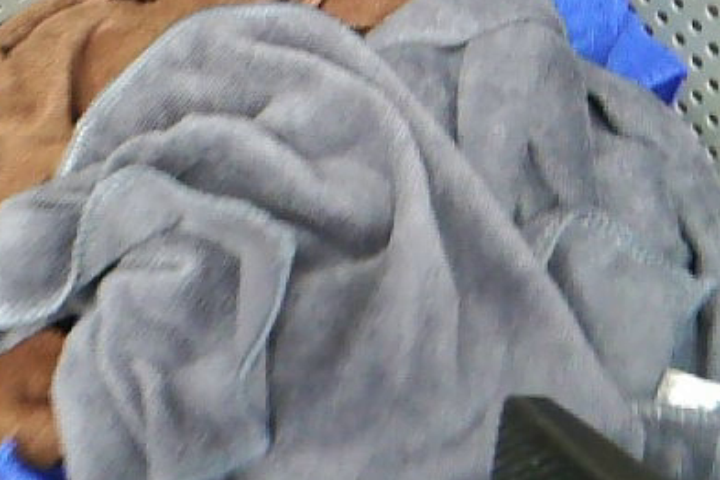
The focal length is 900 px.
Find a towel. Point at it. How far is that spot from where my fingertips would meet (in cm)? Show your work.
Where the fingertips would meet: pixel (232, 464), depth: about 12.1 cm
Towel: pixel (319, 240), depth: about 28.5 cm
Ahead = object depth - fingertip depth = 28.5 - 12.1 = 16.4 cm
Right of the fingertips: about 2.7 cm
Down from the fingertips: about -2.7 cm
Straight-line distance = sqrt(ahead^2 + right^2 + down^2) = sqrt(16.4^2 + 2.7^2 + (-2.7)^2) = 16.8 cm
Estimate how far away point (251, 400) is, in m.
0.264
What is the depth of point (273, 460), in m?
0.261
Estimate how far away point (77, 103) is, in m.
0.298
